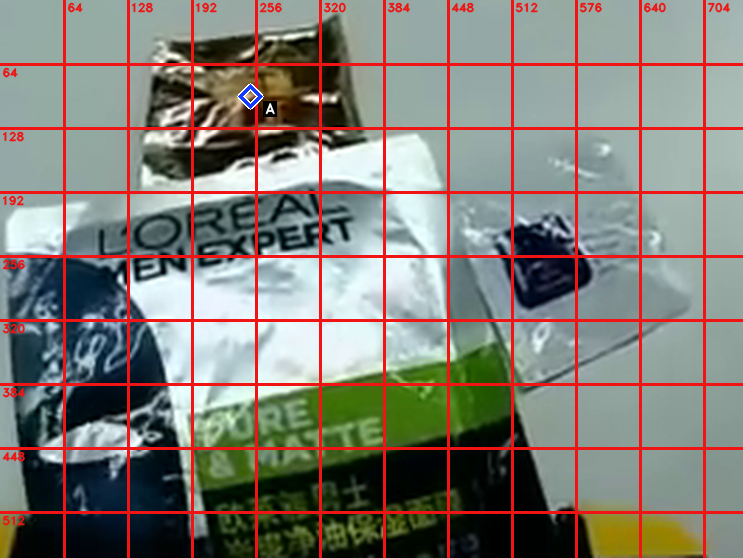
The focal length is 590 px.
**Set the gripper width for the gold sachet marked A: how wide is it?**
around 0.064 metres

